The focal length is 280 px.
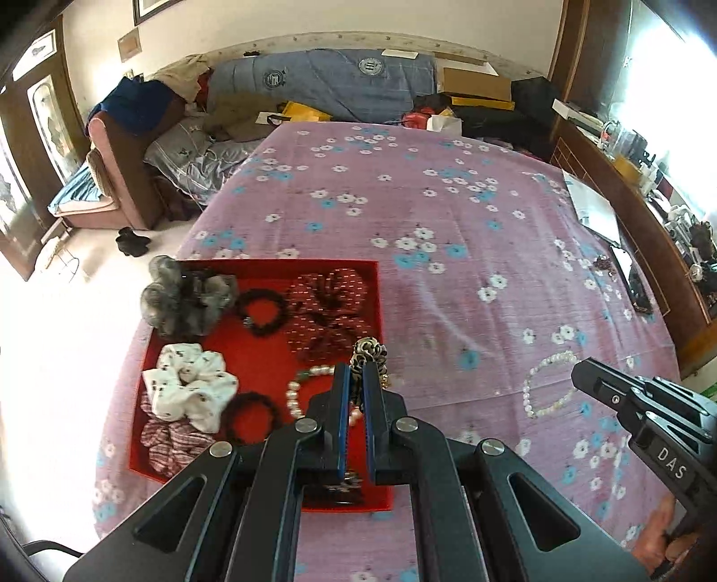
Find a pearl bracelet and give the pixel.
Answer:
[309, 381]

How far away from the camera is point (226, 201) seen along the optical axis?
1.254ft

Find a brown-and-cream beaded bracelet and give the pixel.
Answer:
(369, 354)

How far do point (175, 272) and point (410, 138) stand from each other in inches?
21.24

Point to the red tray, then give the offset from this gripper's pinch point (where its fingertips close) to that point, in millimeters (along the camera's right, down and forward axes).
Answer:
(269, 264), offset (-92, -71, 149)

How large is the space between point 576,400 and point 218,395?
14.96 inches

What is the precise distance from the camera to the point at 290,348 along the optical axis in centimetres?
24.8

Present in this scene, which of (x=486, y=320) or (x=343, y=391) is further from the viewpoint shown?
(x=486, y=320)

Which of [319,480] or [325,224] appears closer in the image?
[319,480]

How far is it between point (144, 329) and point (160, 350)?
0.200 feet

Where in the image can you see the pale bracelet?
(545, 387)

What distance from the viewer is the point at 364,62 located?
3.546 ft

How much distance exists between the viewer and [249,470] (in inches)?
2.53

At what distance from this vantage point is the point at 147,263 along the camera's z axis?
50.88 inches

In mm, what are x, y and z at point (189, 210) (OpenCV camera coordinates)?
(-1036, -552, 1413)

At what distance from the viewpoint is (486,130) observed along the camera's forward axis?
97.0 centimetres

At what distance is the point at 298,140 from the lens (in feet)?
1.671

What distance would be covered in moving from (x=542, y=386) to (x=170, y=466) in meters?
0.373

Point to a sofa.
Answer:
(121, 179)

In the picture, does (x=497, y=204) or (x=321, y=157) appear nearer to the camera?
(x=497, y=204)

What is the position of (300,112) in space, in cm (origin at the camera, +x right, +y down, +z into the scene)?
(-29.9, -99.1, 119.3)

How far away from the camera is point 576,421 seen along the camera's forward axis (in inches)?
8.56
